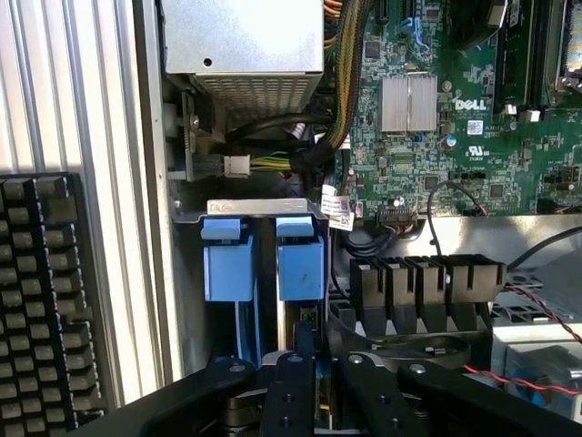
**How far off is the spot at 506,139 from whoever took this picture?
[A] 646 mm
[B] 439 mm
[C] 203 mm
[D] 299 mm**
[D]

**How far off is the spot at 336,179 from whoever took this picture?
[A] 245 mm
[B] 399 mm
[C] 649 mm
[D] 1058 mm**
[A]

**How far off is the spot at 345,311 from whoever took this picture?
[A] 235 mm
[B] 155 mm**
[A]

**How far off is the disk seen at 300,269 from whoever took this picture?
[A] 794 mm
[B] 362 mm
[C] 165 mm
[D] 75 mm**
[C]

